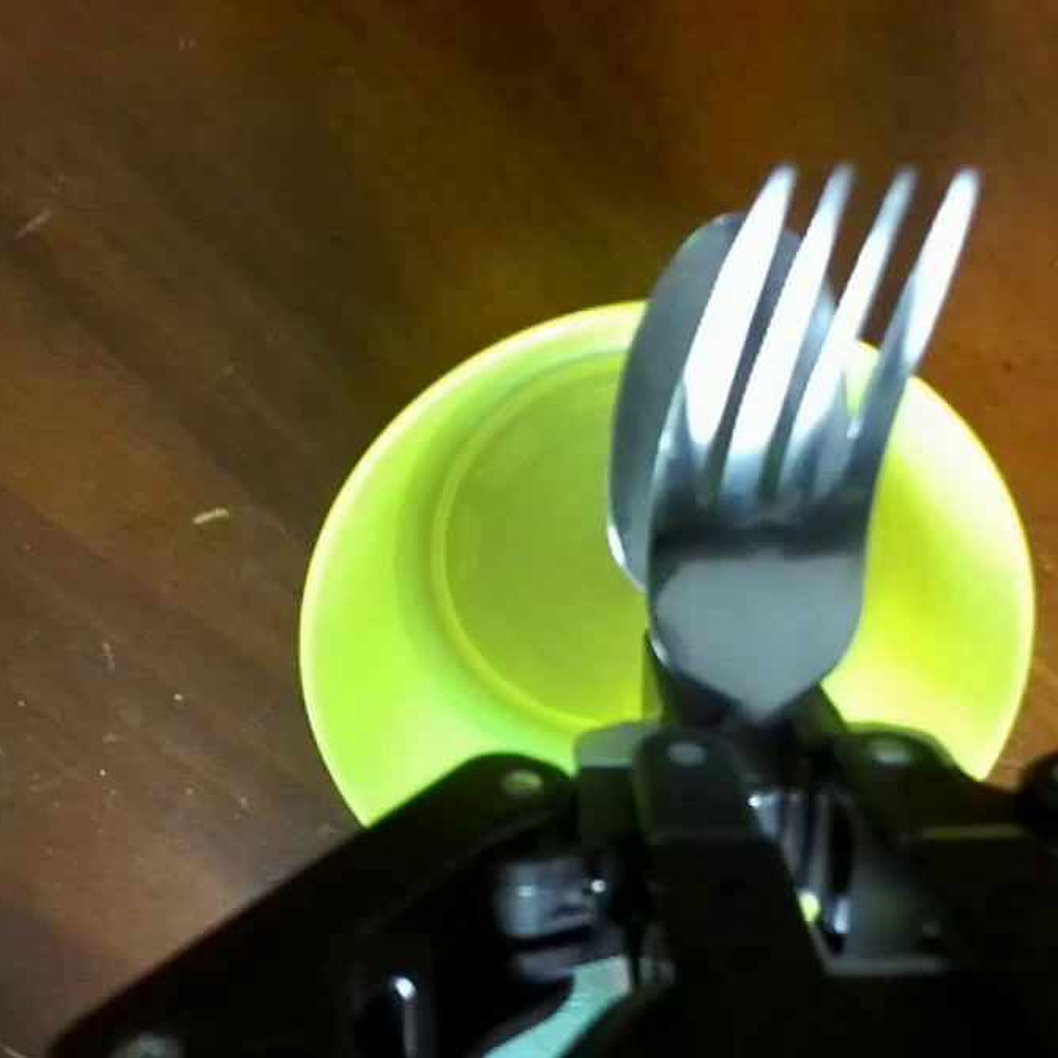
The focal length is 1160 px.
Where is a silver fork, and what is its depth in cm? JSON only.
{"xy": [768, 459], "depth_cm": 15.8}
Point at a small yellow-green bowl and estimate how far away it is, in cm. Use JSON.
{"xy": [475, 609], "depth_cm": 23.6}
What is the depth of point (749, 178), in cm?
20.2
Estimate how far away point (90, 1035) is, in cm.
8.7
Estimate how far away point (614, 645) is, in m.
0.240
